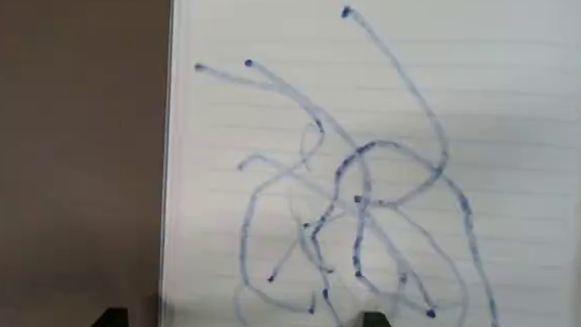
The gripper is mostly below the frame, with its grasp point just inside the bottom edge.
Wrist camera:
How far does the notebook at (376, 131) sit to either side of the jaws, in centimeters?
Right 4.6 centimeters
